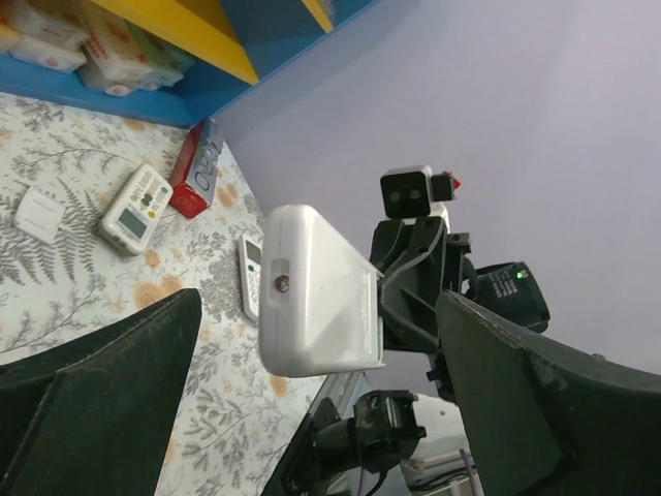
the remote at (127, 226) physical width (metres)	0.05
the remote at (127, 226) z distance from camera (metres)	0.40
